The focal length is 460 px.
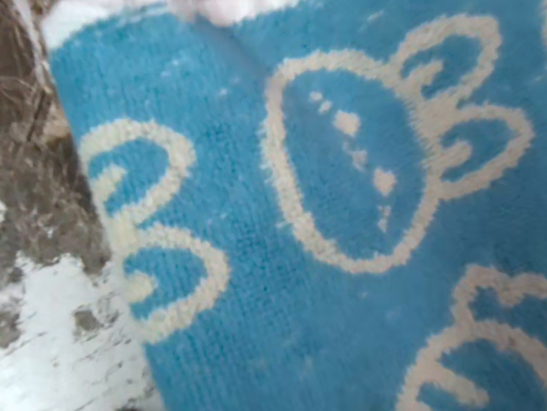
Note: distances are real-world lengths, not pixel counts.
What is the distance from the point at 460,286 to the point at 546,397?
0.088 feet

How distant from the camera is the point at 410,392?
96 millimetres

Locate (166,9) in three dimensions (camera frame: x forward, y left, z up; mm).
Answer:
(86, 20, 34)

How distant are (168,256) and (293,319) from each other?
2.6 centimetres

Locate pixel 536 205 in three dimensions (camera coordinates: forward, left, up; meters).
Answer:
(0.105, -0.059, 0.000)

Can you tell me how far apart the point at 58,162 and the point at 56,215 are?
0.041 feet

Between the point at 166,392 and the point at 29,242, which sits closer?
the point at 166,392

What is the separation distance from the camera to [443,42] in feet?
0.35

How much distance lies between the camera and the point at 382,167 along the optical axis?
10.6 cm

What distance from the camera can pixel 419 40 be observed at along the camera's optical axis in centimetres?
10.6

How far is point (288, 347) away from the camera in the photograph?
8.7 centimetres

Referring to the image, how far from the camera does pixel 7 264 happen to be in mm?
109

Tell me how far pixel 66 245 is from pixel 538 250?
0.360 feet

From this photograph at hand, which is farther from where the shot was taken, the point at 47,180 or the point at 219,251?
the point at 47,180

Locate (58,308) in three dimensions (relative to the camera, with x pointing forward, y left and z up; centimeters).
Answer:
(10.9, 5.1, -2.3)

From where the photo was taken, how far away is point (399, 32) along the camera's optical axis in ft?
0.35

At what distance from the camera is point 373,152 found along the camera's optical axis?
0.347 feet

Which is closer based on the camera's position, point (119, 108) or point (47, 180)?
point (119, 108)

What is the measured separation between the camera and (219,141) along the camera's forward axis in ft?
0.29

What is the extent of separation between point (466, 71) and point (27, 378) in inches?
4.78

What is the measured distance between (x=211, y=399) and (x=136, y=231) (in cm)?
3.1
